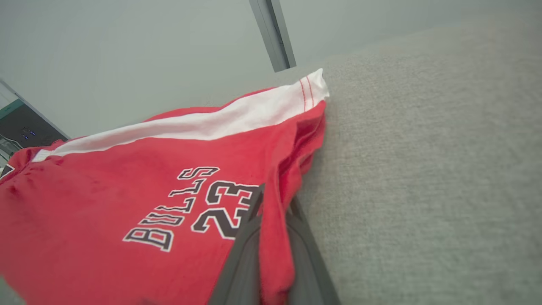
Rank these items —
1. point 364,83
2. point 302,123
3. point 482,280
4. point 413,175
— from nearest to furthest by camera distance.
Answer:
point 482,280, point 413,175, point 302,123, point 364,83

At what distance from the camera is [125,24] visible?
544 mm

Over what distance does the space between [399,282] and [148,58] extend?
76.9 cm

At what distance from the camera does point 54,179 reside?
16.6cm

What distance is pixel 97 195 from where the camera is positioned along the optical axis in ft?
0.473

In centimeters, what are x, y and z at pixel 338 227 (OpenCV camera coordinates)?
(3.0, 2.5, 9.2)

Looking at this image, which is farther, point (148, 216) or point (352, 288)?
point (148, 216)

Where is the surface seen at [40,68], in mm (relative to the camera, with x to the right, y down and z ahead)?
(-783, -346, 665)

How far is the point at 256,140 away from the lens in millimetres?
140

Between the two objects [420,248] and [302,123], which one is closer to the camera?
[420,248]

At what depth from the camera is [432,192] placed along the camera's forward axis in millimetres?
88

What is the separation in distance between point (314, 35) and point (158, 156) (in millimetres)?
518

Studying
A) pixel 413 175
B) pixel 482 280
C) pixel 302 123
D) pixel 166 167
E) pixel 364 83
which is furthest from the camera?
pixel 364 83

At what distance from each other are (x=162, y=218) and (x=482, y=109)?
182 millimetres

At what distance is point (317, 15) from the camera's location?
47.9cm

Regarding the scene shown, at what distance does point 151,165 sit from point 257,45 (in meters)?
0.518

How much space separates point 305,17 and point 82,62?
699 mm

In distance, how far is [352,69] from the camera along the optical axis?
193 millimetres

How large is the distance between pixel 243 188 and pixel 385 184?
70 mm

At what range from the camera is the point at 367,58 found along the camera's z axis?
7.90 inches

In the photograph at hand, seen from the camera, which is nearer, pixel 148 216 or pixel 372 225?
pixel 372 225

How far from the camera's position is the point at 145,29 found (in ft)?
1.805

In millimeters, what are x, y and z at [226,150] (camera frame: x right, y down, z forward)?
(-30, -13, 142)
